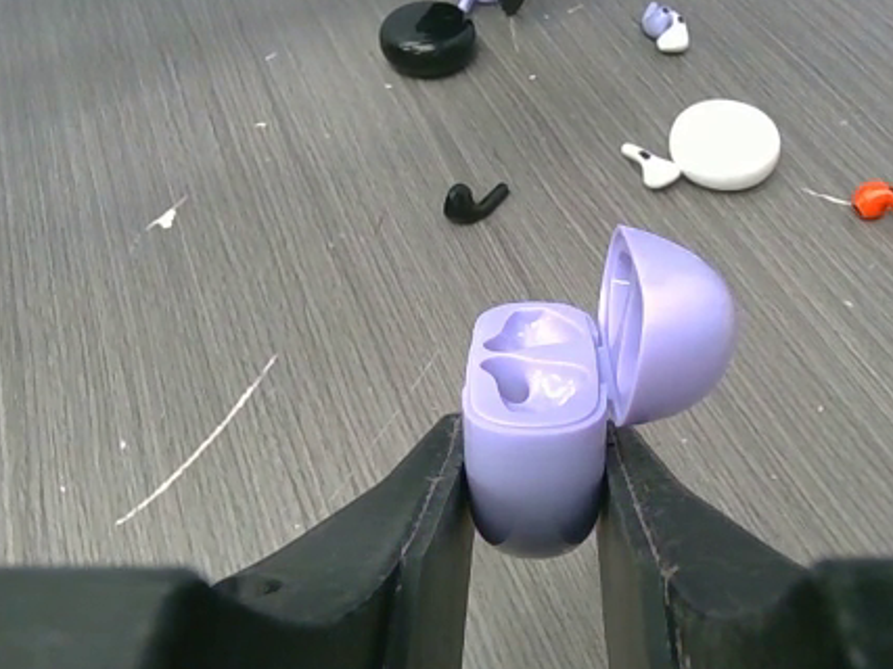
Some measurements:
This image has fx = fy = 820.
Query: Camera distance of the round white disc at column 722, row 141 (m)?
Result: That's 0.365 meters.
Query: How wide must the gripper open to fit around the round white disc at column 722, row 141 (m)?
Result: Close to 0.048 meters.
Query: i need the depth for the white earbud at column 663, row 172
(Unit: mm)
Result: Somewhere near 362 millimeters.
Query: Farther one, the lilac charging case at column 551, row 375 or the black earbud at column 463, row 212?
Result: the black earbud
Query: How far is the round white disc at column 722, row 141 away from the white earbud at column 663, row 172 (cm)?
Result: The distance is about 3.0 centimeters.
